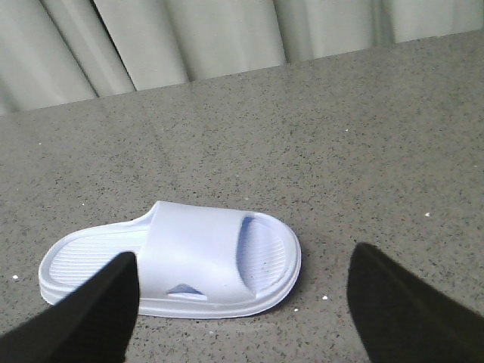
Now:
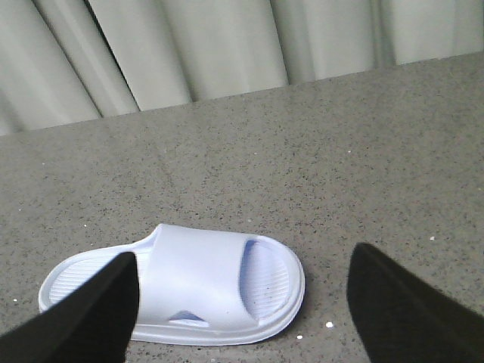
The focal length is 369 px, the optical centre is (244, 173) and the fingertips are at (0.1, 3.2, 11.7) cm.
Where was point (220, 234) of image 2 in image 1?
[218, 211]
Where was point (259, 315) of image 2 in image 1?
[256, 288]
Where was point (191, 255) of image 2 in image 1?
[189, 231]
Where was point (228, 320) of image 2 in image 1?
[226, 293]
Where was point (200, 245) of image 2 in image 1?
[198, 221]
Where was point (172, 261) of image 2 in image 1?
[170, 236]
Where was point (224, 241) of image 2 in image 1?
[222, 218]
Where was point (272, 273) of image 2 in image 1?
[269, 248]
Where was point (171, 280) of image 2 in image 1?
[169, 255]
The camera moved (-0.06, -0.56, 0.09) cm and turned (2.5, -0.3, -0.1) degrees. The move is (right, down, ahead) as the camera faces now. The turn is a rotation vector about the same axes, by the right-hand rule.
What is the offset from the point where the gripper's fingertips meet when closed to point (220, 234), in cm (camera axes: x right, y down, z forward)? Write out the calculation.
In image 1: (218, 211)
Lens distortion: small
Without the rotation = (218, 211) rotated by (-2.5, 0.3, 0.1) degrees = (220, 227)
Disparity in y = 227 − 234 = -7 px, too small to triangulate
Estimated depth ≈ 32.7 cm
Right of the camera = (x − centre x) × depth ÷ focal length = (220 − 244) × 32.7 ÷ 369 = -2.1 cm
Down from the camera = (y − centre y) × depth ÷ focal length = (234 − 173) × 32.7 ÷ 369 = 5.4 cm
From the fingertips = (right, down, depth) − fingertips = (-2.1, 5.4, 32.7) − (0.1, 3.2, 11.7) = (-2.2, 2.2, 21.0) cm
Between the fingers? no
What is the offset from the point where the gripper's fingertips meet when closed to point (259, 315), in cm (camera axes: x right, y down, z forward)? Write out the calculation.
In image 1: (256, 288)
Lens distortion: small
Without the rotation = (256, 288) rotated by (-2.5, 0.3, 0.1) degrees = (258, 306)
Disparity in y = 306 − 315 = -9 px, too small to triangulate
Estimated depth ≈ 27.7 cm
Right of the camera = (x − centre x) × depth ÷ focal length = (259 − 244) × 27.7 ÷ 369 = 1.1 cm
Down from the camera = (y − centre y) × depth ÷ focal length = (315 − 173) × 27.7 ÷ 369 = 10.7 cm
From the fingertips = (right, down, depth) − fingertips = (1.1, 10.7, 27.7) − (0.1, 3.2, 11.7) = (1.0, 7.5, 16.0) cm
Between the fingers? no
